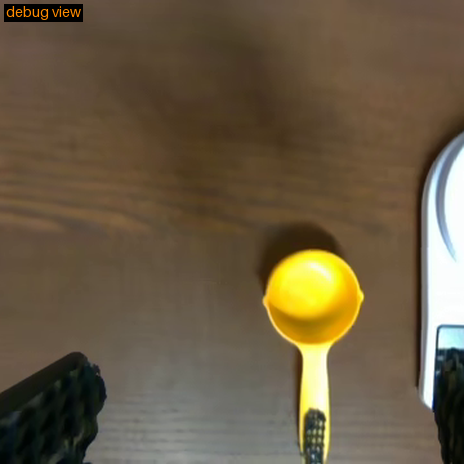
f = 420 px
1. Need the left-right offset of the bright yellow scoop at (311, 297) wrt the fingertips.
The side offset from the fingertips to the bright yellow scoop at (311, 297) works out to 3 cm right.
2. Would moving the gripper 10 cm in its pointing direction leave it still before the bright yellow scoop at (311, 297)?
yes
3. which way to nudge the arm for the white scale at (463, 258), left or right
Horizontally, the white scale at (463, 258) is offset from the gripper to the right.
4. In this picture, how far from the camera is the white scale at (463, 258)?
Measured from the camera, the white scale at (463, 258) is 30 cm away.
